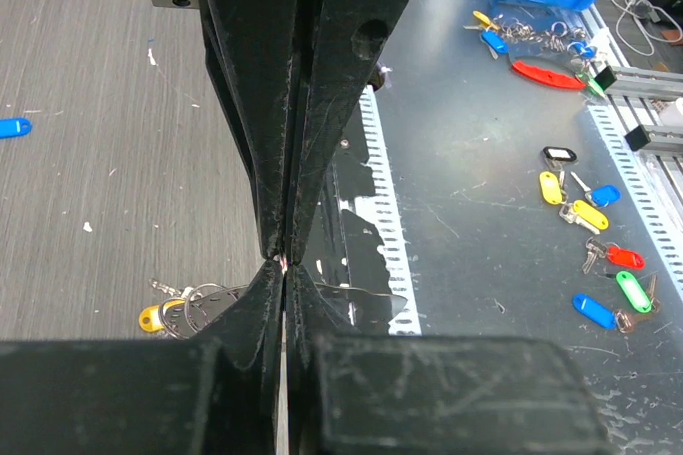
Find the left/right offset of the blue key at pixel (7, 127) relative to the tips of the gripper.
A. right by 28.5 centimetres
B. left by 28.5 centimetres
B.

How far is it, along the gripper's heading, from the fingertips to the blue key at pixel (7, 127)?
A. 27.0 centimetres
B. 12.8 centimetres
A.

